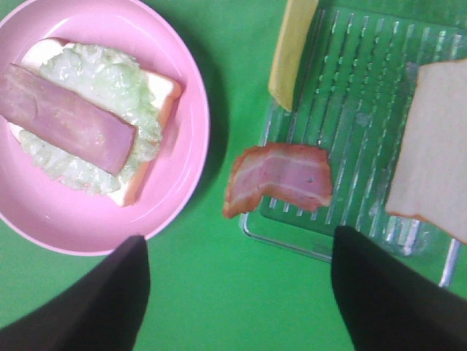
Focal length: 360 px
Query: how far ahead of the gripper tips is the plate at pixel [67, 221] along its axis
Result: The plate: 17.6 centimetres.
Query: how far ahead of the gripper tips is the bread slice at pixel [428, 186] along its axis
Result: The bread slice at pixel [428, 186]: 9.9 centimetres.
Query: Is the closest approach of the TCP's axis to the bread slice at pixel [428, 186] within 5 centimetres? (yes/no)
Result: no
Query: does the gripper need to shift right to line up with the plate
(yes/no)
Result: no
